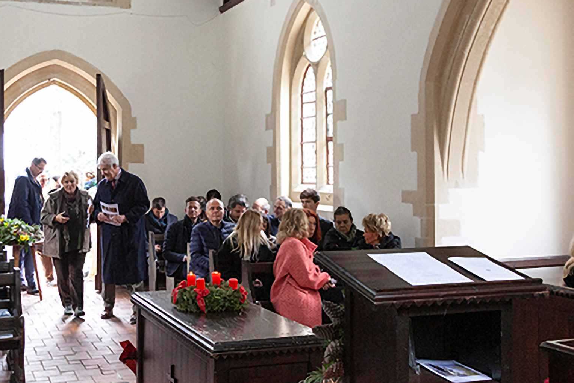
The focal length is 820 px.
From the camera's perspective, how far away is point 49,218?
22.9ft

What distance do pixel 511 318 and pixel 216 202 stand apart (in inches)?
175

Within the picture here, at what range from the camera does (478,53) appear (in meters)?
5.88

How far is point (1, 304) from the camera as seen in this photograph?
5.52m

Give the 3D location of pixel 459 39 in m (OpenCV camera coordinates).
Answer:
(1.19, -1.06, 5.78)

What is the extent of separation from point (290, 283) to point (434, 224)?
1.67 metres

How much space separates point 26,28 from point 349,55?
164 inches

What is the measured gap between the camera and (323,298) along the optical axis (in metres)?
5.94

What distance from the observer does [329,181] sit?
328 inches

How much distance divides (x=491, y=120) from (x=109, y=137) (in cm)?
388

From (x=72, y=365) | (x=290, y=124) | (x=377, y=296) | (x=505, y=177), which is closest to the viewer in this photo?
(x=377, y=296)

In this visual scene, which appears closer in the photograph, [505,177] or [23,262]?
[505,177]

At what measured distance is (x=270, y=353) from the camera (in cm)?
338

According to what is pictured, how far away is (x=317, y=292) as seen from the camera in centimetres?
482

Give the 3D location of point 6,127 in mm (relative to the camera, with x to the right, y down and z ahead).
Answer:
(-5582, -1275, 15964)

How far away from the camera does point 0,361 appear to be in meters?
5.64

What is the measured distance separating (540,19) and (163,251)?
12.9 feet

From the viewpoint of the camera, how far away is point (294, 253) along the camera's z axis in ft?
15.5

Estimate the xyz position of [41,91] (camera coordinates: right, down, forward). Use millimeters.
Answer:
(-4923, -1990, 16063)

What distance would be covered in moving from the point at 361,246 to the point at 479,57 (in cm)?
166

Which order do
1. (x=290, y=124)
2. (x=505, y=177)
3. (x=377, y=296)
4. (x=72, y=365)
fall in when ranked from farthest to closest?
(x=290, y=124) → (x=505, y=177) → (x=72, y=365) → (x=377, y=296)

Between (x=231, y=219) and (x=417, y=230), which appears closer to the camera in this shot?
(x=417, y=230)
